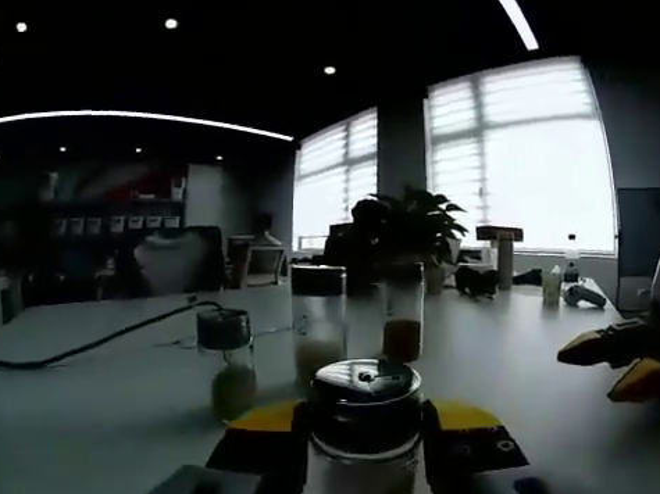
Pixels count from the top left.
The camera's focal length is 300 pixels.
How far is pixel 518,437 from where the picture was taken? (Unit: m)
0.145 m.

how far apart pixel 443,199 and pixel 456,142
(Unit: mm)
1925 mm.

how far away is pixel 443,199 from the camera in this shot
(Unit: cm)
90.1 cm.

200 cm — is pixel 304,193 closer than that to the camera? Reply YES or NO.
NO.

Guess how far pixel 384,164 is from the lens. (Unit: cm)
306.3 cm.

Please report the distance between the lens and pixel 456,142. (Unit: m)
2.441 m.

